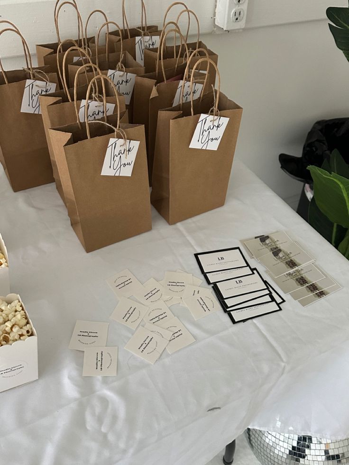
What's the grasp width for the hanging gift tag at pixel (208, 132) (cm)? 4.7 cm
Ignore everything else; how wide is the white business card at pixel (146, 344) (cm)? 5.4 cm
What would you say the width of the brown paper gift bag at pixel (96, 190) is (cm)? 13.7 cm
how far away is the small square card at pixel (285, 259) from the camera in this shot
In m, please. 1.103 m
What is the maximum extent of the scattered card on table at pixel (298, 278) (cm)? 8.0 cm
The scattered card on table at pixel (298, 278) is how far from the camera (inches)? 42.2 in
